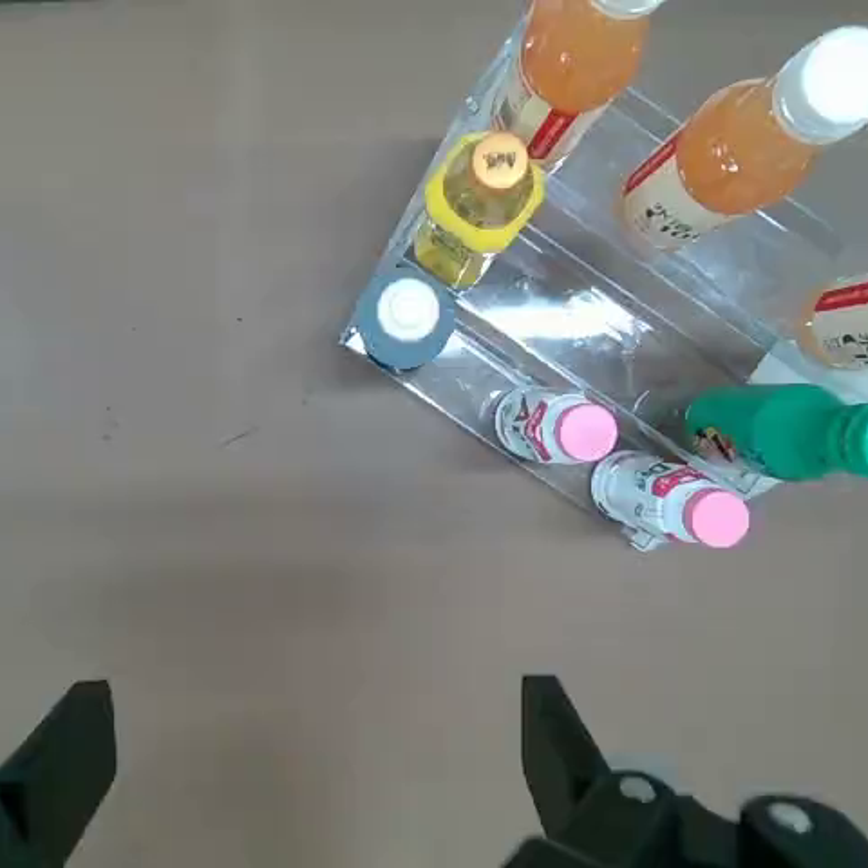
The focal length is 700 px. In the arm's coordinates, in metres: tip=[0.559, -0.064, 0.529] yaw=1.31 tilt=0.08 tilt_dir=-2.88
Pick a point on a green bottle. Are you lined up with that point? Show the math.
Green bottle: pixel (791, 433)
Where the gripper would land: (377, 468)
Error right in the image ≈ 0.264 m
Error up in the image ≈ 0.042 m
Image right, in the arm's axes = (cos(yaw), sin(yaw)) = (cos(1.31), sin(1.31)) = (0.258, 0.966)
Image up, in the arm's axes = (-sin(yaw), cos(yaw)) = (-0.966, 0.258)
Move = error right * image right + error up * image up = 0.264 * (0.258, 0.966) + 0.042 * (-0.966, 0.258) = (0.028, 0.266) m
Target = tip + move = (0.559, -0.064) + (0.028, 0.266) = (0.587, 0.202) m
Distance to move = sqrt(0.028^2 + 0.266^2) = 0.267 m
Lined up (within 0.02 m)? 0.267 >= 0.02, so no
